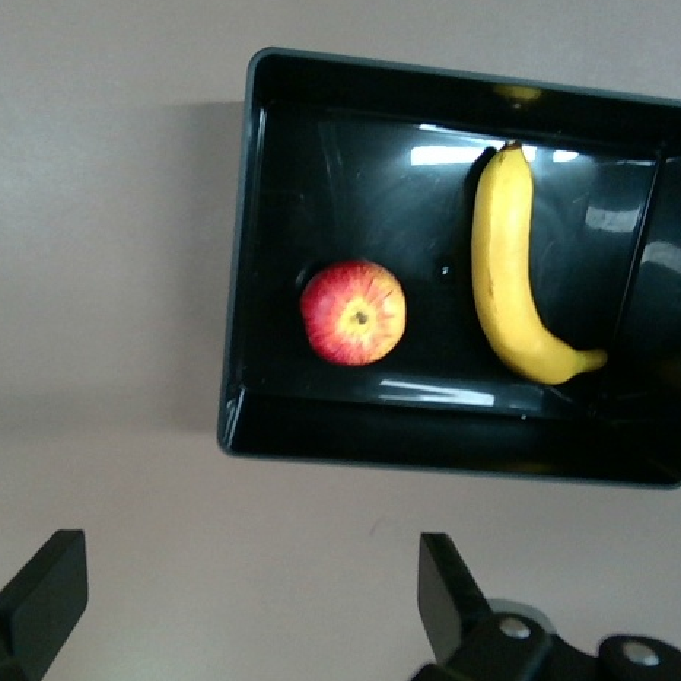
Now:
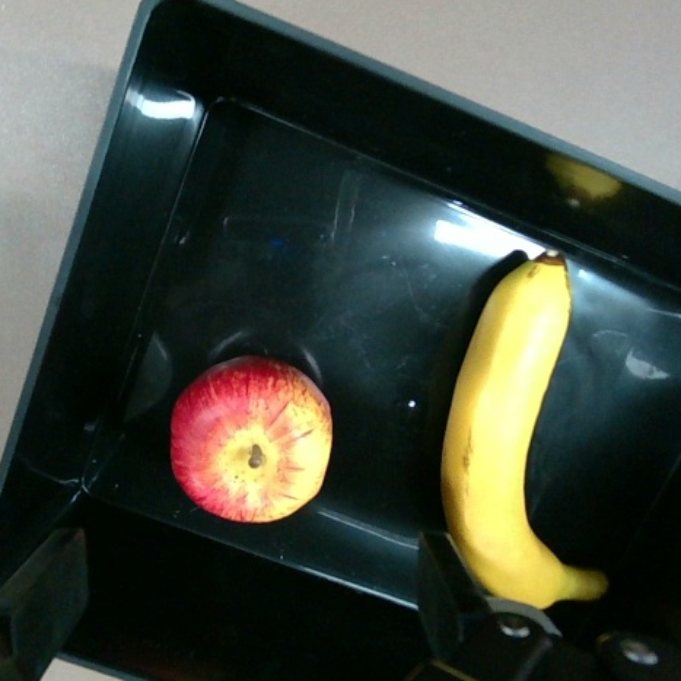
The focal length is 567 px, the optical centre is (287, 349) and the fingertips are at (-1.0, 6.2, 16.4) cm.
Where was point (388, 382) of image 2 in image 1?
[426, 259]
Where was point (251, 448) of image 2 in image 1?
[356, 314]
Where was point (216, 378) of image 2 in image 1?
[324, 276]
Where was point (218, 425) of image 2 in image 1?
[334, 302]
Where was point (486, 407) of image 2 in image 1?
[494, 253]
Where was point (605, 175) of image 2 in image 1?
[533, 88]
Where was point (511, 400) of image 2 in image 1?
[508, 243]
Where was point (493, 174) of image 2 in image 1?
[461, 103]
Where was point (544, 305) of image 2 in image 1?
[514, 178]
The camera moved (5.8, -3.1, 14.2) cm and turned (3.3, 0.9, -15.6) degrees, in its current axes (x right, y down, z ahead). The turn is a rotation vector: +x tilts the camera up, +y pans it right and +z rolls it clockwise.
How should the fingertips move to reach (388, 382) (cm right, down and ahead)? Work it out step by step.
Match in image 1: (426, 259)
Lens distortion: small
Without the rotation = (426, 259) rotated by (-3.3, -0.9, 15.6) degrees = (430, 331)
Disparity in y = 331 - 382 = -51 px
Pixels from centre = 331 - 349 = -18 px
Depth = (focal length · move down - pixels from centre · move ahead) / disparity = (567 · (-3.1) - (-18) · 14.2) / (-51) = (-1757.7 - (-255.6)) / (-51) = -1502.1 / (-51) = 29.5 cm
Right of the camera = (x - centre x) · depth / focal length = (388 - 287) · 29.5 / 567 = 5.3 cm
Down from the camera = (y - centre y) · depth / focal length = (382 - 349) · 29.5 / 567 = 1.7 cm
From the fingertips = (right, down, depth) - fingertips = (5.3, 1.7, 29.5) - (-1.0, 6.2, 16.4) = (6.3, -4.5, 13.1) cm
Between the fingers? no
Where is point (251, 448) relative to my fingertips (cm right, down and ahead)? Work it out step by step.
Match in image 1: (356, 314)
Lens distortion: small
Without the rotation = (356, 314) rotated by (-3.3, -0.9, 15.6) degrees = (349, 365)
Disparity in x = 349 - 251 = 98 px
Pixels from centre = 349 - 287 = 62 px
Depth = (focal length · move right - pixels from centre · move ahead) / disparity = (567 · 5.8 - 62 · 14.2) / 98 = (3288.6 - 880.4) / 98 = 2408.2 / 98 = 24.6 cm
Right of the camera = (x - centre x) · depth / focal length = (251 - 287) · 24.6 / 567 = -1.6 cm
Down from the camera = (y - centre y) · depth / focal length = (448 - 349) · 24.6 / 567 = 4.3 cm
From the fingertips = (right, down, depth) - fingertips = (-1.6, 4.3, 24.6) - (-1.0, 6.2, 16.4) = (-0.6, -1.9, 8.2) cm
Between the fingers? no
